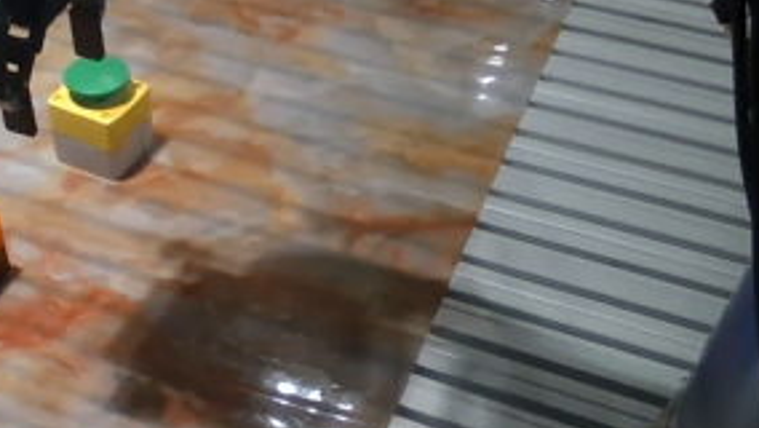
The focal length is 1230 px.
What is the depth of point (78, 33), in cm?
85.2
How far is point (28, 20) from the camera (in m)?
0.76
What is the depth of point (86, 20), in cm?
84.0
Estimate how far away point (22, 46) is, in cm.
76.4
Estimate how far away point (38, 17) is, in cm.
75.8
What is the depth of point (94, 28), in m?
0.84
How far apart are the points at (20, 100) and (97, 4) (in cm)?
9.5
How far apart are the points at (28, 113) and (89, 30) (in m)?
0.09
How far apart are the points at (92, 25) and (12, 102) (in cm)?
9.8
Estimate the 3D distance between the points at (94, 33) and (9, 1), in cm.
11.2
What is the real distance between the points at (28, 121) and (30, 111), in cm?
0.8
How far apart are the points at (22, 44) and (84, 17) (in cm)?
8.9
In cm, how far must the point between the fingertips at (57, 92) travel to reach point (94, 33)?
4.9
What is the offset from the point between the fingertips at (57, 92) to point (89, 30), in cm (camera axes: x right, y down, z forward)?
2.1, -4.4, 0.7
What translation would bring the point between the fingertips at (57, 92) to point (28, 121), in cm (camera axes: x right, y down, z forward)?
-1.4, 2.7, -4.0
